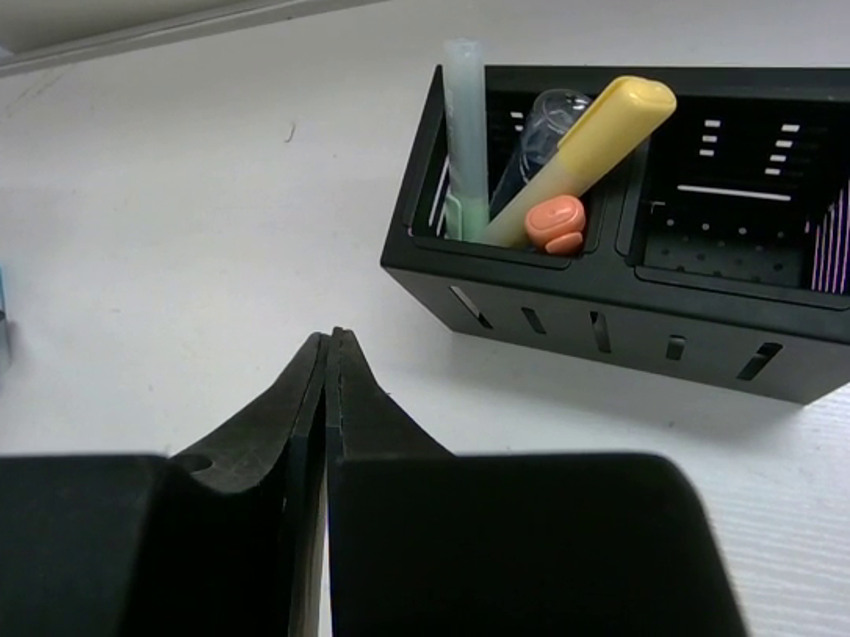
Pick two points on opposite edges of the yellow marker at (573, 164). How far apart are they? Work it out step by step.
True size: about 1.9 cm
Edge pixels: (557, 148), (593, 183)
Size in the image = sqrt((593 - 557)^2 + (183 - 148)^2) = 50 px
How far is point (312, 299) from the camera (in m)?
0.438
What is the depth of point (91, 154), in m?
0.591
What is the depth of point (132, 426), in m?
0.463
